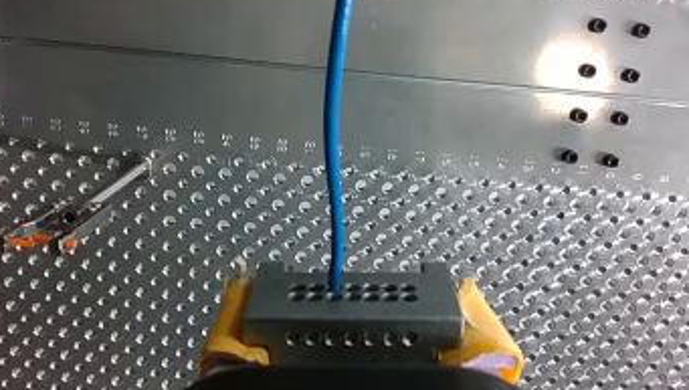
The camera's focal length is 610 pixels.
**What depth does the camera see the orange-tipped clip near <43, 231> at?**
296 mm

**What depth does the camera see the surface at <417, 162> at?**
443 mm

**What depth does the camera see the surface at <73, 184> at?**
445 mm

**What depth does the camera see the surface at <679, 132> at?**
438 mm

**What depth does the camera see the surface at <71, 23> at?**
415 mm

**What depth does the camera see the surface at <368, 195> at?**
449 mm

